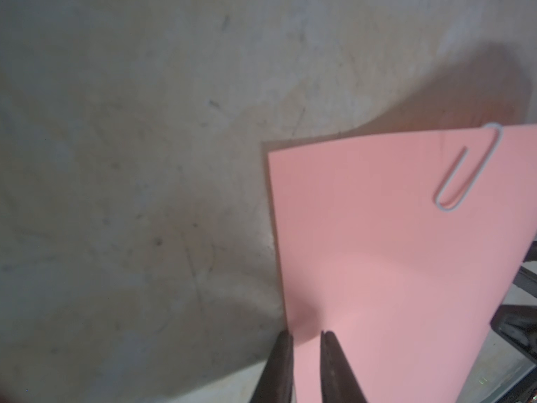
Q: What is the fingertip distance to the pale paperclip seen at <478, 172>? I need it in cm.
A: My estimate: 9.6 cm.
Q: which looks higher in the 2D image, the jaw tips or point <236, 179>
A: In the 2D image, point <236, 179> appears higher than the jaw tips.
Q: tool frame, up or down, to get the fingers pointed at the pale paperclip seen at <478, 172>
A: It's up in the gripper's frame.
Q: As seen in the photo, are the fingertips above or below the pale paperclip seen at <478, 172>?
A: The fingertips appear below the pale paperclip seen at <478, 172> in the photo.
